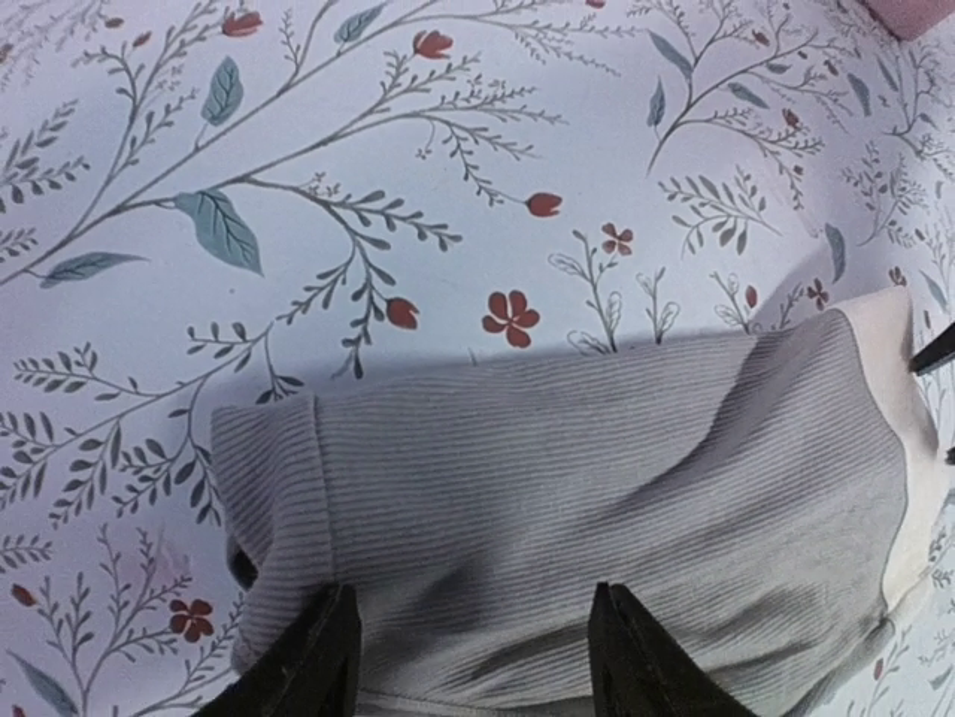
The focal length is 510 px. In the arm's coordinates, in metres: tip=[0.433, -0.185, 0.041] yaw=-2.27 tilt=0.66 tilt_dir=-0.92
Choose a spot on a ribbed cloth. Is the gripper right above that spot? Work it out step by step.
Ribbed cloth: pixel (714, 474)
Spot straight below the gripper: (462, 587)
Gap right in the picture ~ 0.068 m
Gap up in the picture ~ 0.025 m
Picture right, in the arm's axes = (cos(yaw), sin(yaw)) = (cos(-2.27), sin(-2.27)) = (-0.644, -0.765)
Picture up, in the arm's axes = (-sin(yaw), cos(yaw)) = (0.765, -0.644)
Move = gap right * picture right + gap up * picture up = 0.068 * (-0.644, -0.765) + 0.025 * (0.765, -0.644) = (-0.025, -0.068) m
Target = tip + move = (0.433, -0.185) + (-0.025, -0.068) = (0.408, -0.253) m
Distance to move = sqrt((-0.025)**2 + (-0.068)**2) = 0.072 m
Lined up (within 0.02 m)? 0.072 >= 0.02, so no
